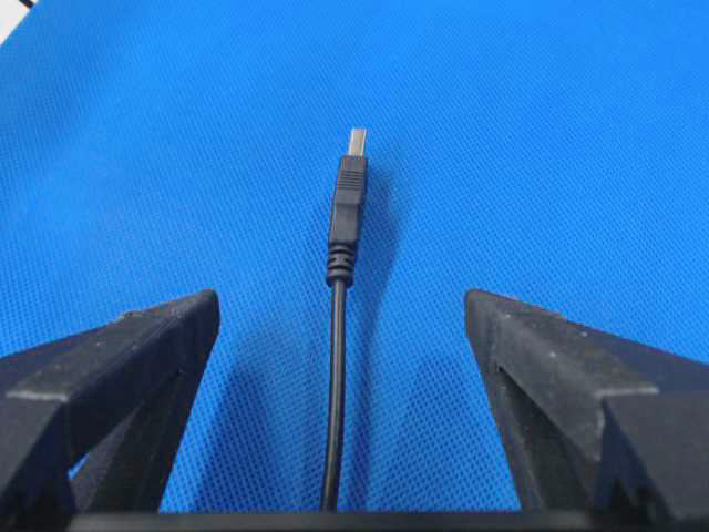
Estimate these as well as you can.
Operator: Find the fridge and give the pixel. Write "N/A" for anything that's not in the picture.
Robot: N/A
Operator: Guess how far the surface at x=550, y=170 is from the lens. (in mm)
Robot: 202 millimeters
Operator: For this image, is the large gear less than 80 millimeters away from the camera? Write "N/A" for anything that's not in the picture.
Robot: N/A
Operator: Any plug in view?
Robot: yes
